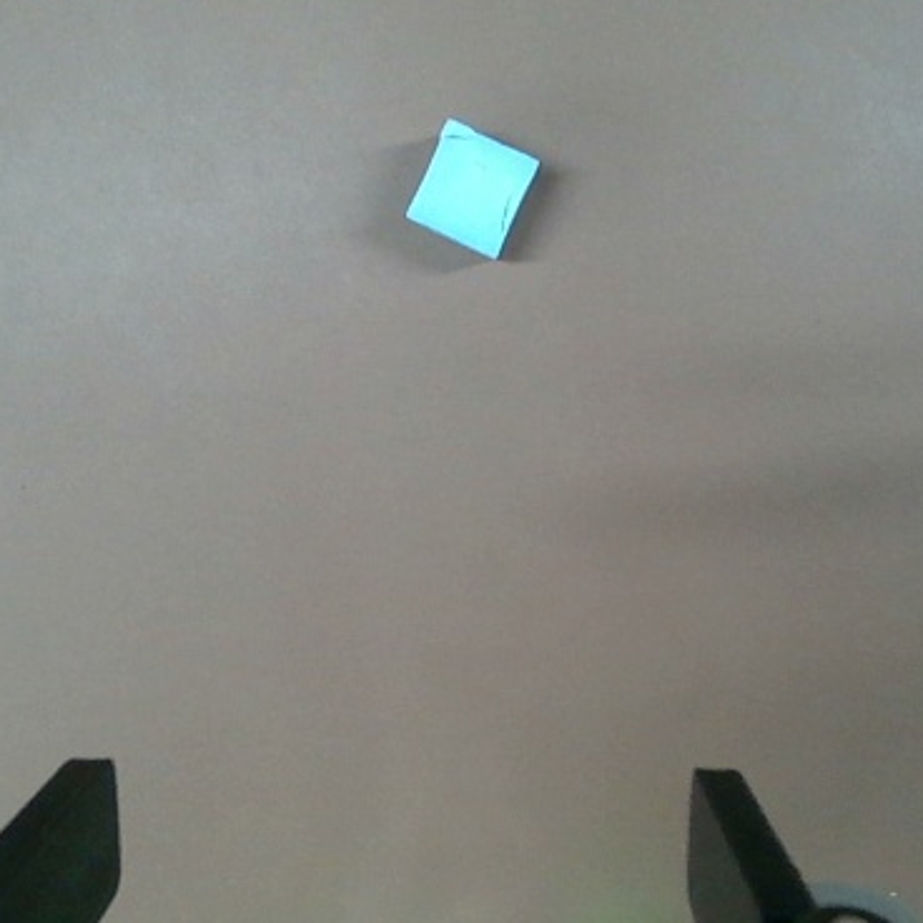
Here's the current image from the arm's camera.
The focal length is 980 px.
The blue block measures 57mm across.
The distance between the lens and the blue block is 568mm.
